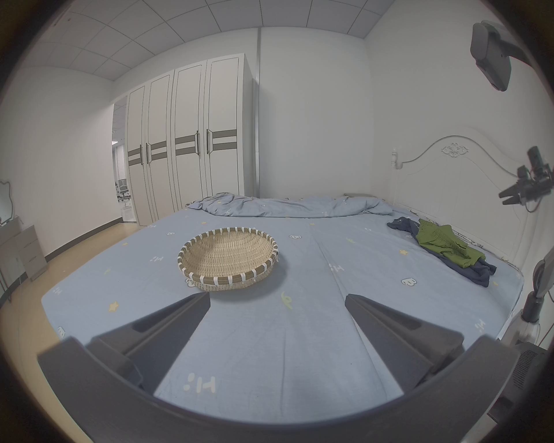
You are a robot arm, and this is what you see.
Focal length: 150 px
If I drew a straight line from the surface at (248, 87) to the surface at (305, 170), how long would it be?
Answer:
3.9 ft
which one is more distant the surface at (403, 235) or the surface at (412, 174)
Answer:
the surface at (412, 174)
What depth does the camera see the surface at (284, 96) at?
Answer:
5.0 ft
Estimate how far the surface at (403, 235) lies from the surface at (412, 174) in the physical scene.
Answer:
2.7 ft
